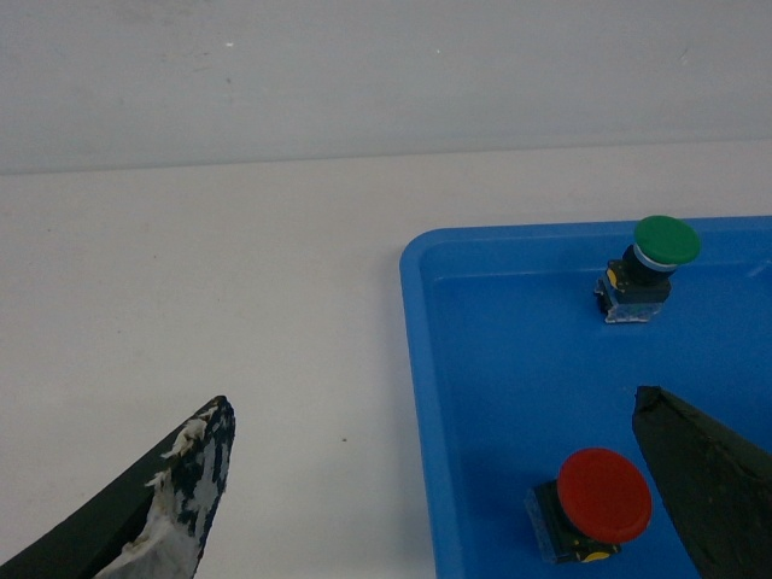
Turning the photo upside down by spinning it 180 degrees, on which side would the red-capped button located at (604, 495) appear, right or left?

Left.

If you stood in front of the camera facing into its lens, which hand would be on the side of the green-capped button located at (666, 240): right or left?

Left.

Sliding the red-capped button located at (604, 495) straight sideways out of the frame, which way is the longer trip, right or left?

Left.

